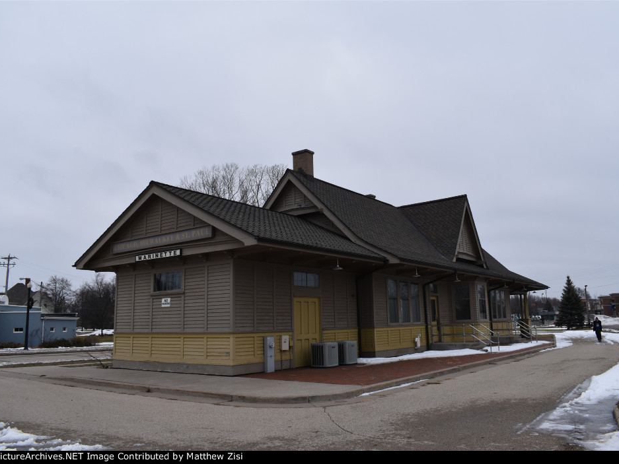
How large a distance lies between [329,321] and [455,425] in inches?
407

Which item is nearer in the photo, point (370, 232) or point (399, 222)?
point (370, 232)

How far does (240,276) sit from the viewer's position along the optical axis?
14.7 meters

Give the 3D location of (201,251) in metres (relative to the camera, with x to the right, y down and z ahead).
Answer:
(-3.19, 0.58, 14.91)

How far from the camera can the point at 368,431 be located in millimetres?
7257

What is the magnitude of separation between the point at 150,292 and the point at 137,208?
9.39ft

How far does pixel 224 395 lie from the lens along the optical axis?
10789mm

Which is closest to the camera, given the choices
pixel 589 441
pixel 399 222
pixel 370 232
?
pixel 589 441

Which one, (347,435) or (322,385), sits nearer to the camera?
(347,435)

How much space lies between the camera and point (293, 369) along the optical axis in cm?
1565

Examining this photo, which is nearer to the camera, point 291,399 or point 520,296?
point 291,399

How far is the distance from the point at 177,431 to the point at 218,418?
1282 millimetres

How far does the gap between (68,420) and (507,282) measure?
25.4m

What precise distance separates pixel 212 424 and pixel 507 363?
12572 millimetres

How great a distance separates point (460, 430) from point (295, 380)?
6340mm

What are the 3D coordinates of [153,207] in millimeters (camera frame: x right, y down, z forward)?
(-5310, -832, 17284)

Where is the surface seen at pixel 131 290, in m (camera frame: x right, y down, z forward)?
(-6.32, 2.09, 18.05)

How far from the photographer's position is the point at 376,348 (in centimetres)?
1883

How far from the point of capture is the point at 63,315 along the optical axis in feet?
165

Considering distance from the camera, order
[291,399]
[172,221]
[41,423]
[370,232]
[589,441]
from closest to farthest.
[589,441] < [41,423] < [291,399] < [172,221] < [370,232]

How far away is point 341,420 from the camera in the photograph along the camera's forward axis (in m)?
8.22

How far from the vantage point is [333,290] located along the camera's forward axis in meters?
18.2

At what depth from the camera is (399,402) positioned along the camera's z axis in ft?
32.1
